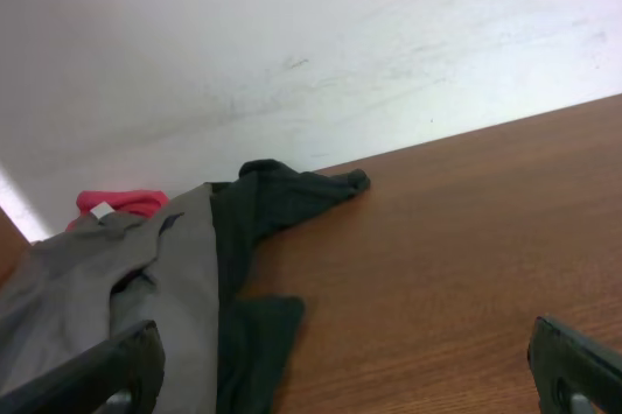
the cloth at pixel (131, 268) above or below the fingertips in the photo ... above
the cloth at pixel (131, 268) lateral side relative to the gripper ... left
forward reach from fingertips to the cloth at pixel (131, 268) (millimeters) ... 185
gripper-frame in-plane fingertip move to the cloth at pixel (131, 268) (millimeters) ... left: 180, then down: 112
